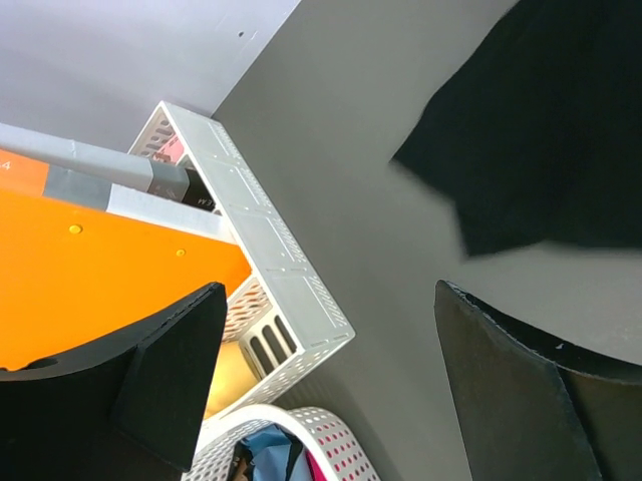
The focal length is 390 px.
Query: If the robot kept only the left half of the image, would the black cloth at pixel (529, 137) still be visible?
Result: no
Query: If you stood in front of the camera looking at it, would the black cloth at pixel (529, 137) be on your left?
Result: yes
